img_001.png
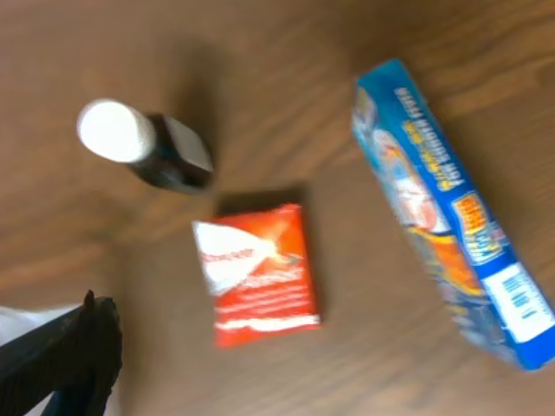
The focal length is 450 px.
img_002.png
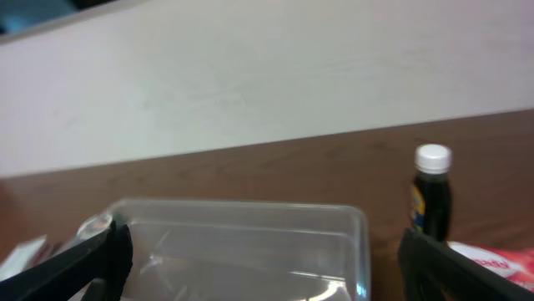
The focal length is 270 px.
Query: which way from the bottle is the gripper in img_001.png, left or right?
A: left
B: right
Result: B
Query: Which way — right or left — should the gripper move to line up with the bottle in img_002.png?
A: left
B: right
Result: B
